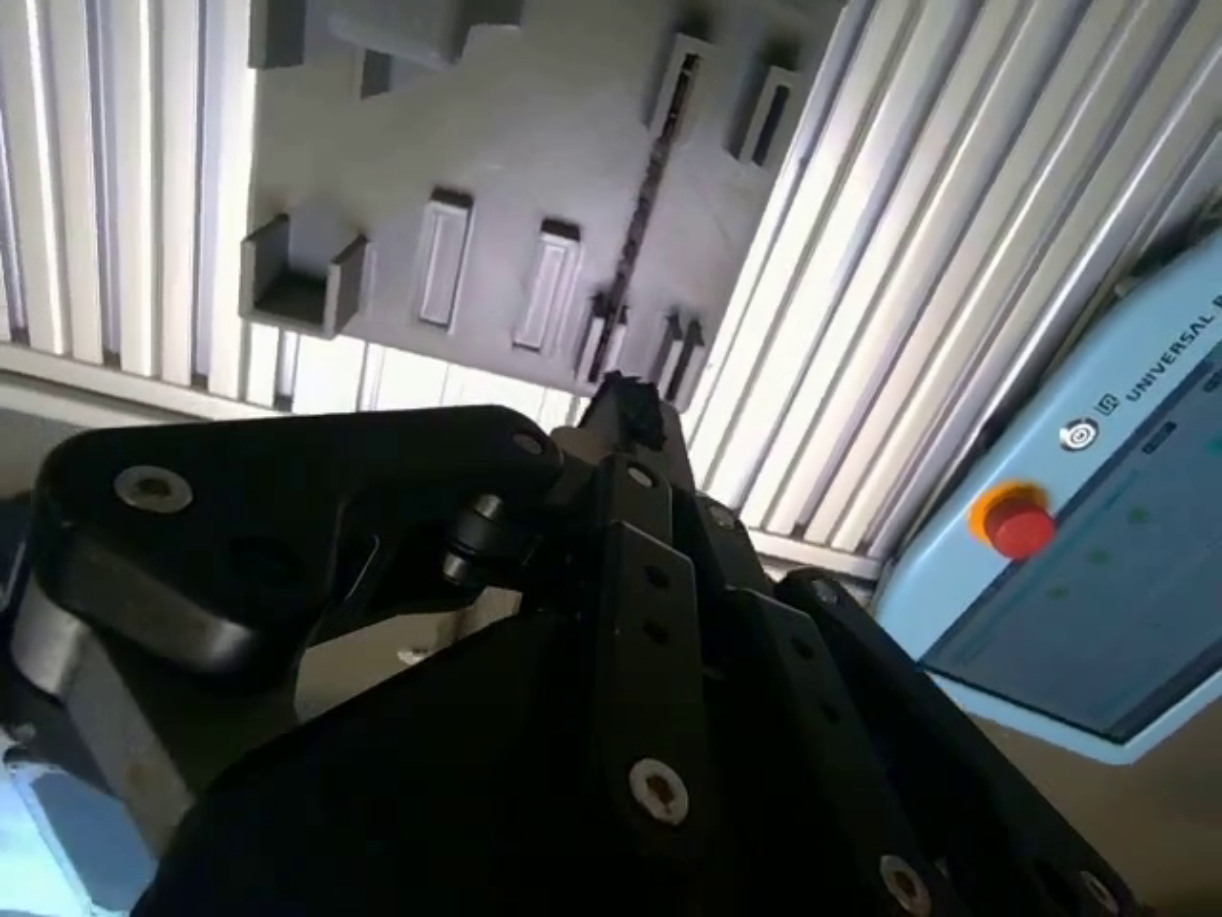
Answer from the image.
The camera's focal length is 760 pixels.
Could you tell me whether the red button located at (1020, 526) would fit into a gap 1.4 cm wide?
No.
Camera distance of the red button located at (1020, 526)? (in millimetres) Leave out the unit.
352
